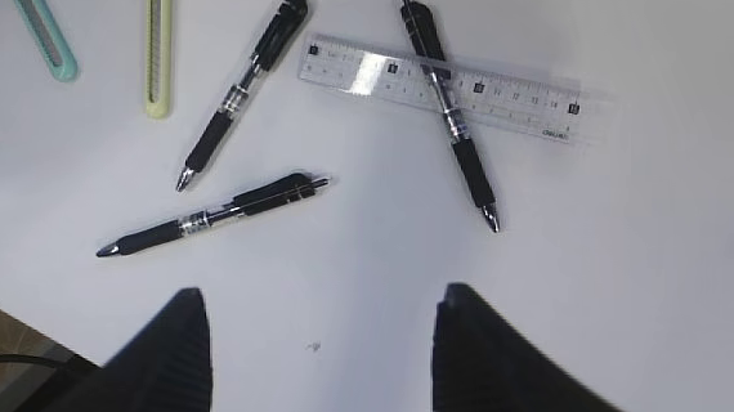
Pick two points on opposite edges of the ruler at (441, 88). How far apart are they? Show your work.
Real size ≈ 17.2 cm
Edges: (302, 59), (599, 122)
Size in pixels = √((599 - 302)² + (122 - 59)²) = 304 px
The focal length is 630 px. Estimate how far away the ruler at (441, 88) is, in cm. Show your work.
Depth = focal length · real size / size in pixels = 630 · 17.2 / 304 = 35.6 cm
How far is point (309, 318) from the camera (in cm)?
37.1
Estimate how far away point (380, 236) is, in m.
0.367
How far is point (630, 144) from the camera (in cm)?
34.6
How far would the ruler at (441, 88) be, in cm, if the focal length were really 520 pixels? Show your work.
Depth = focal length · real size / size in pixels = 520 · 17.2 / 304 = 29.4 cm
